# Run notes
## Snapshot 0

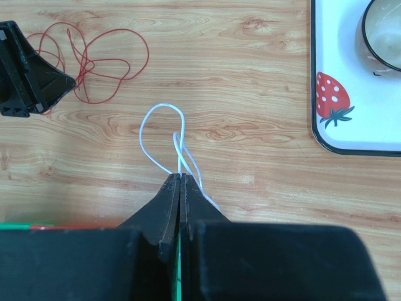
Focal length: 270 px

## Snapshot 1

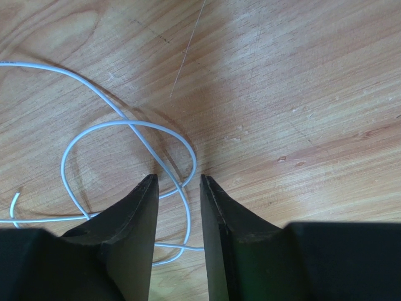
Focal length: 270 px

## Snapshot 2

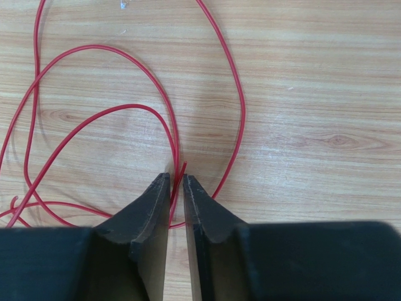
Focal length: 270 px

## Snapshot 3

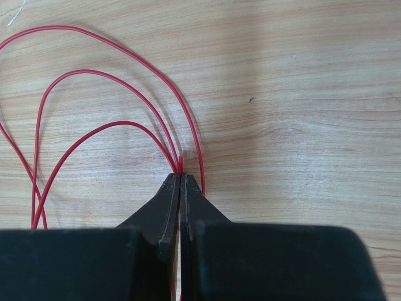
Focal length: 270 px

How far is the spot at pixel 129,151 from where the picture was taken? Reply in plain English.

Relative to the camera, the spot at pixel 129,151 sits at a depth of 152 millimetres.

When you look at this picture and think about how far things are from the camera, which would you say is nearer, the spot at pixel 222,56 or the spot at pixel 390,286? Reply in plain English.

Measured from the camera, the closer of the spot at pixel 222,56 and the spot at pixel 390,286 is the spot at pixel 222,56.

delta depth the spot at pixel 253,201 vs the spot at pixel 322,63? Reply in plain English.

The range offset of the spot at pixel 253,201 beyond the spot at pixel 322,63 is 28 millimetres.

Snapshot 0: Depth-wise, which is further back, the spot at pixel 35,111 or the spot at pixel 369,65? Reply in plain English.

Between the spot at pixel 35,111 and the spot at pixel 369,65, the greater distance from the camera belongs to the spot at pixel 369,65.

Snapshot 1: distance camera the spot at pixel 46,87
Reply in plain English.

The camera's distance to the spot at pixel 46,87 comes out to 119 millimetres.

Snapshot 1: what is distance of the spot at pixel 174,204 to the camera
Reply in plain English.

From where the picture was taken, the spot at pixel 174,204 is about 166 millimetres away.

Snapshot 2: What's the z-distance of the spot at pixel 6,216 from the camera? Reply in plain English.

The range from the camera to the spot at pixel 6,216 is 169 millimetres.

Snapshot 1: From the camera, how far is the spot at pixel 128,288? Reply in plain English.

In camera coordinates, the spot at pixel 128,288 has a depth of 70 millimetres.

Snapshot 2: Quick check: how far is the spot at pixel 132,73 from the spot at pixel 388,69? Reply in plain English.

The spot at pixel 388,69 lies at a distance from the spot at pixel 132,73 of about 122 millimetres.

